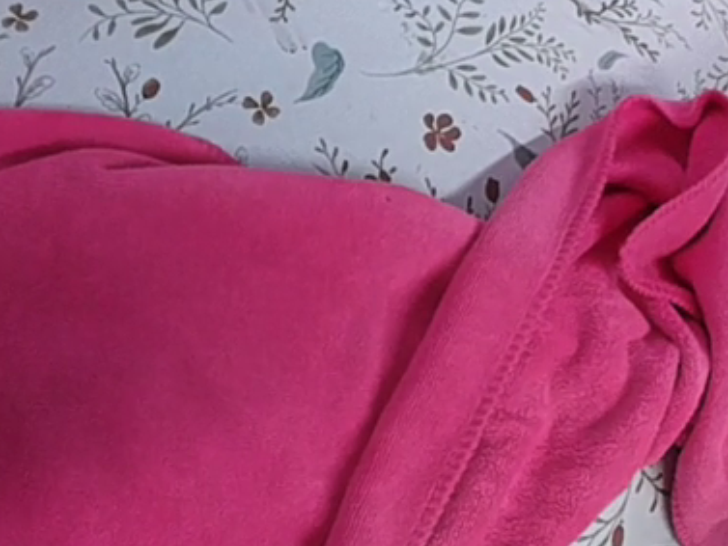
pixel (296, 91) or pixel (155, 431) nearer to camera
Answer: pixel (155, 431)
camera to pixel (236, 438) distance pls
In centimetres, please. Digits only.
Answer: 19.4
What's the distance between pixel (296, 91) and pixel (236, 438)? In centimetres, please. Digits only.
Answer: 12.0
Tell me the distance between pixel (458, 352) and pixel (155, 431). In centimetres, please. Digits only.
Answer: 9.6
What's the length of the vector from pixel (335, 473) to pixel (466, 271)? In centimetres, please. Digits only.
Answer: 7.8
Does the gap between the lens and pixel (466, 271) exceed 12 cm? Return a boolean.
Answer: True
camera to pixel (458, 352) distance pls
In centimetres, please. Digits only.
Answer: 20.6
